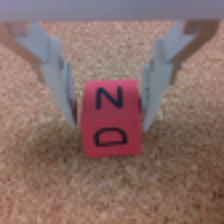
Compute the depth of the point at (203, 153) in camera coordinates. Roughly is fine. It's roughly 18 centimetres from the lens.
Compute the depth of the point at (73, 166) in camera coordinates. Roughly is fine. It's roughly 18 centimetres from the lens.
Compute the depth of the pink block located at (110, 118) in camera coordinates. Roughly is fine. It's roughly 16 centimetres from the lens.
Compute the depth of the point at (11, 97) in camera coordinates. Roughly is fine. It's roughly 23 centimetres from the lens.
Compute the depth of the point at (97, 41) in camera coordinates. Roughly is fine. It's roughly 29 centimetres from the lens.
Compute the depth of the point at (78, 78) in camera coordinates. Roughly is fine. It's roughly 24 centimetres from the lens.
